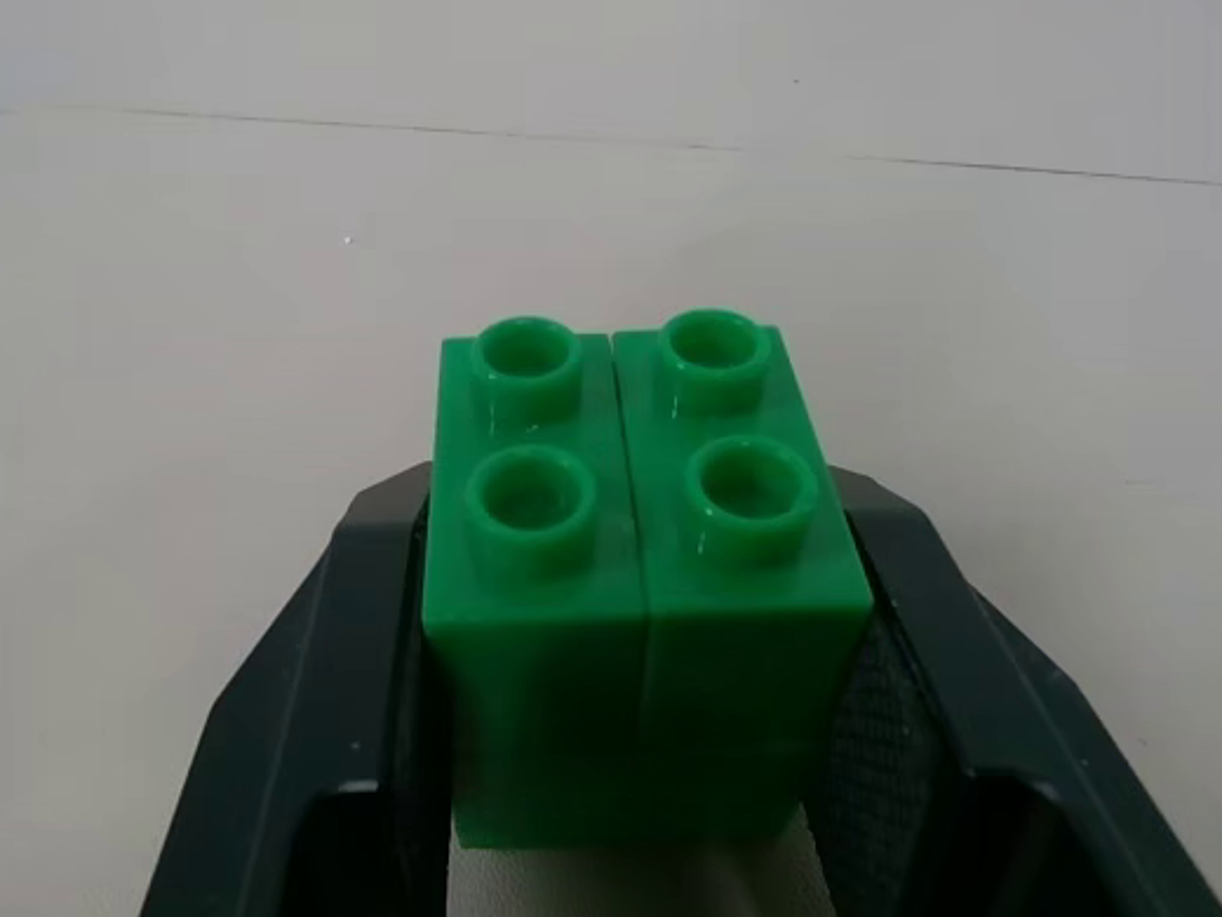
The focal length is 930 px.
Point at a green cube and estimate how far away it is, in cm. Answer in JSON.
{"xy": [757, 596], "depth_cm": 6.4}
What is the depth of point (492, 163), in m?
0.207
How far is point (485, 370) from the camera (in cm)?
7.6
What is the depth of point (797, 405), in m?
0.078
